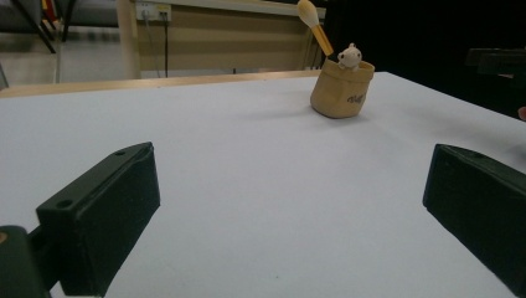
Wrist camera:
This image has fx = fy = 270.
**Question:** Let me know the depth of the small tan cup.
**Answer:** ~15.4 inches

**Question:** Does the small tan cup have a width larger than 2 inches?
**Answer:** yes

